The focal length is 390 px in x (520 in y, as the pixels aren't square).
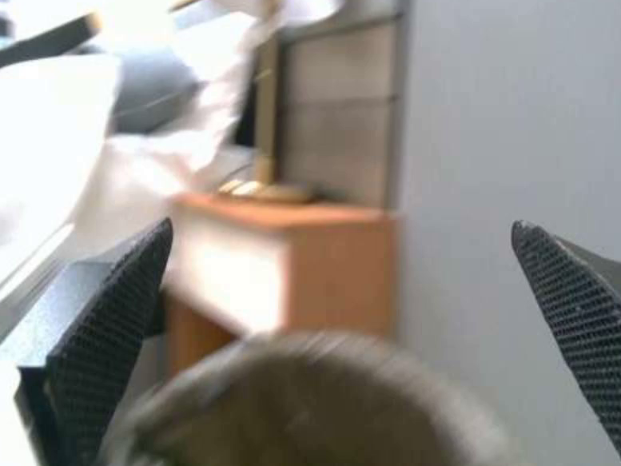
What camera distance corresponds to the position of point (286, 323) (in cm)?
60.5

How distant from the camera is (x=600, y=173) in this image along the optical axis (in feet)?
1.81

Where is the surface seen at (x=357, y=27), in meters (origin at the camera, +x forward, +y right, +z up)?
(0.859, 0.106, 0.347)

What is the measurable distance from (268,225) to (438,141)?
0.37m

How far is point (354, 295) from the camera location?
0.71 m

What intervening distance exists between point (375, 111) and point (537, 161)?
335mm

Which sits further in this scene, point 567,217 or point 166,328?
point 166,328

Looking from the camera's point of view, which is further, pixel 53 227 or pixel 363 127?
pixel 363 127

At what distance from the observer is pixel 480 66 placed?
0.66 meters

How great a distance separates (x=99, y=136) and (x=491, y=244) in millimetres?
724

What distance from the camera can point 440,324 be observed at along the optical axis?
0.76m

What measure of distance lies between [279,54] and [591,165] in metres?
0.76

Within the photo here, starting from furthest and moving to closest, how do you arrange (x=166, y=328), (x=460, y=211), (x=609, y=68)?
(x=166, y=328), (x=460, y=211), (x=609, y=68)

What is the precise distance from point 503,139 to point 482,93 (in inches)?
2.86

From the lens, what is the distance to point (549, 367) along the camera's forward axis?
0.63 m

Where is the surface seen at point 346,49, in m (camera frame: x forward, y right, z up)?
(0.885, 0.083, 0.319)

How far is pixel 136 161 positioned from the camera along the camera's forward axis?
2.614 feet

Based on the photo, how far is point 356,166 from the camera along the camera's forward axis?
883mm

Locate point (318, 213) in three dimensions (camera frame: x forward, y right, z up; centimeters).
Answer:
(71.6, 1.4, 2.6)

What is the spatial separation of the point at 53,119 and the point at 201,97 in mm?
364

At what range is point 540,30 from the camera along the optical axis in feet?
1.94

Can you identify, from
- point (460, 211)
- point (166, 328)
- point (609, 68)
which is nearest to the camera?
point (609, 68)
